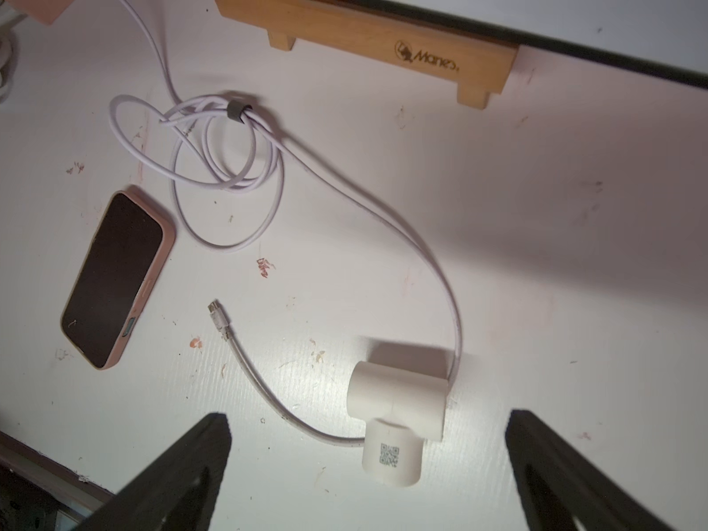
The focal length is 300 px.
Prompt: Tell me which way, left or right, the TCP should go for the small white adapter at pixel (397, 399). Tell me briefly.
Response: Easy: right.

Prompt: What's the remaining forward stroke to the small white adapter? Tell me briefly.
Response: 6.9 centimetres from the fingertips.

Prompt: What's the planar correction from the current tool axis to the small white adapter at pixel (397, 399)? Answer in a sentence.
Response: You'd move 2.0 centimetres right and 6.8 centimetres down.

